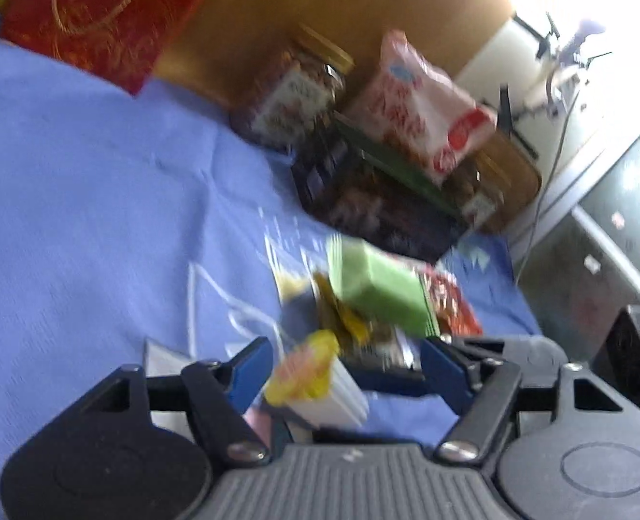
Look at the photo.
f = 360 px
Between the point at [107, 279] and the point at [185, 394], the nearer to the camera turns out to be the point at [185, 394].
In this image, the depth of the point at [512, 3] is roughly 16.2 in.
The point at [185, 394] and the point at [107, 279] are 4.2 in apart.
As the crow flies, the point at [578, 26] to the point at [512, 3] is 4.6 in.
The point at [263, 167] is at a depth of 14.5 in.
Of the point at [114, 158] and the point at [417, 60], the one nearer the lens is the point at [114, 158].
